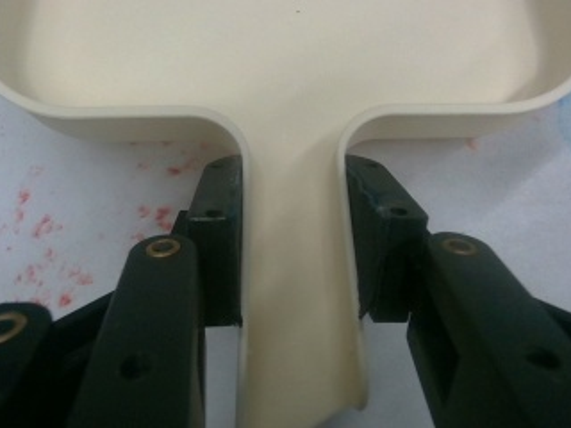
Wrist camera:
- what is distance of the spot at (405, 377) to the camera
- around 11.7 cm
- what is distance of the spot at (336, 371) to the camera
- around 9.5 cm
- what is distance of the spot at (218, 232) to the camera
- around 7.5 cm
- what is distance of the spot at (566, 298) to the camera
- around 12.0 cm
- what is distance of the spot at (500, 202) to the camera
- around 12.7 cm
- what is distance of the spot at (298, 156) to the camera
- around 10.6 cm
